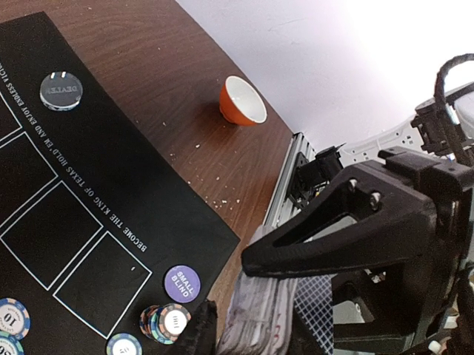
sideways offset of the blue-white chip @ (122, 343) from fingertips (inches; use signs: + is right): -5.0
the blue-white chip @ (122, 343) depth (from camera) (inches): 7.9
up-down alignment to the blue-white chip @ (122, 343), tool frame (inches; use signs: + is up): -5.7
